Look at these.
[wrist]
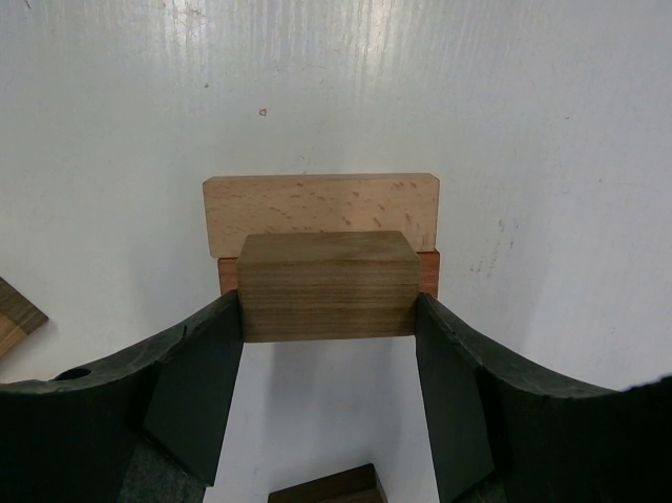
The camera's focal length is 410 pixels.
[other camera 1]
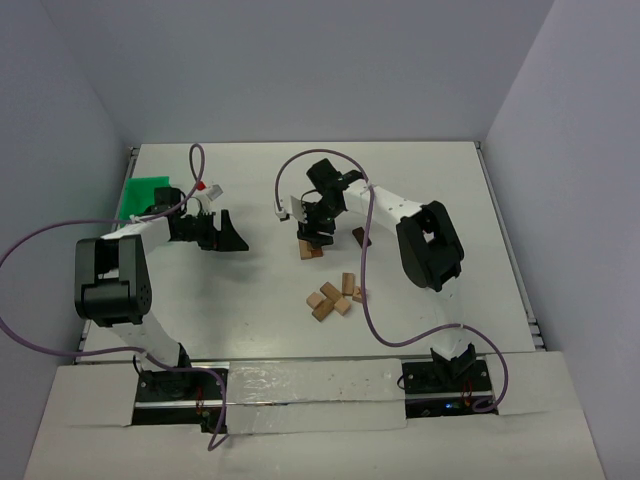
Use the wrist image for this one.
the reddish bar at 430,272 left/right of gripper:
right
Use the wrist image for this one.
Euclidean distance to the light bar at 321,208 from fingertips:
3.5 centimeters
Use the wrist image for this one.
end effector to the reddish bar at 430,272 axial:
2.0 centimeters
